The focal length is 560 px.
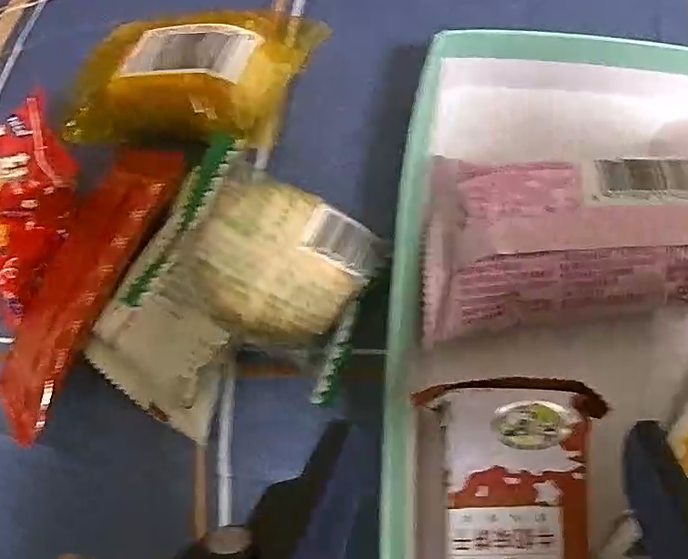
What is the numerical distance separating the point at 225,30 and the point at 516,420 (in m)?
0.168

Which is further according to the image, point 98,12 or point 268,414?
point 98,12

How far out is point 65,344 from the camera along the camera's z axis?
18.7cm

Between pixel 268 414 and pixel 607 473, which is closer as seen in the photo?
pixel 607 473

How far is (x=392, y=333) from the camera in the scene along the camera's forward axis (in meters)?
0.158

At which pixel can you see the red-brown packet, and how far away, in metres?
(515, 516), 0.134 metres

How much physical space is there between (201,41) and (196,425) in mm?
137

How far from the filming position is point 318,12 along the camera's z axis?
244 millimetres

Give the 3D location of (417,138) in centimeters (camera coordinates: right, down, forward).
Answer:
(2.3, -4.6, 17.8)

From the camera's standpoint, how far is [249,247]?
0.171 meters

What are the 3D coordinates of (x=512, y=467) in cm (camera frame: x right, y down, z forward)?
(4.3, 5.1, 13.9)

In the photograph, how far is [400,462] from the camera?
0.150m

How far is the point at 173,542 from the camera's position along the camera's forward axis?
0.180 meters

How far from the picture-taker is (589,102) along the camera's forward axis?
196 mm

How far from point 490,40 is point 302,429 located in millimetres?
151

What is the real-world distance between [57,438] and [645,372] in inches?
8.86

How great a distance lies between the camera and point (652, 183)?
0.144m

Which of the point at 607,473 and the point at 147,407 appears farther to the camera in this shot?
the point at 147,407
